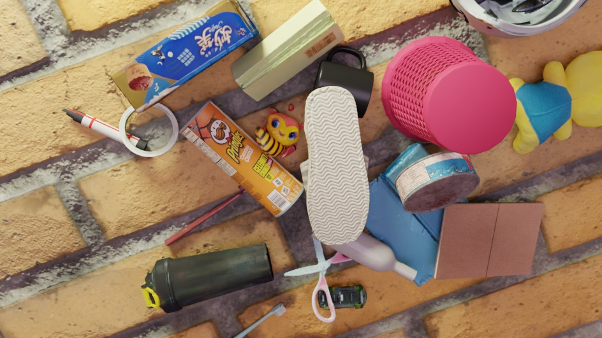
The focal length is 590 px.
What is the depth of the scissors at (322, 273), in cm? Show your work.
Edges: (350, 258), (313, 311)
True size across the view ≈ 11.8 cm
Size in the image = √((350 − 313)² + (311 − 258)²) = 65 px
Depth = focal length × true size / size in the image = 590 × 11.8 / 65 = 107.1 cm
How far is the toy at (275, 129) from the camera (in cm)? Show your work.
Edges: (258, 126), (295, 150)
True size across the view ≈ 7.4 cm
Size in the image = √((295 − 258)² + (150 − 126)²) = 44 px
Depth = focal length × true size / size in the image = 590 × 7.4 / 44 = 99.2 cm
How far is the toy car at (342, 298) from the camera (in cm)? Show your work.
Edges: (317, 298), (367, 296)
True size across the view ≈ 9.1 cm
Size in the image = √((367 − 317)² + (298 − 296)²) = 50 px
Depth = focal length × true size / size in the image = 590 × 9.1 / 50 = 107.4 cm
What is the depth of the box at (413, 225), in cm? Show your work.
Edges: (467, 160), (411, 280)
True size across the view ≈ 23.7 cm
Size in the image = √((467 − 411)² + (280 − 160)²) = 132 px
Depth = focal length × true size / size in the image = 590 × 23.7 / 132 = 105.9 cm
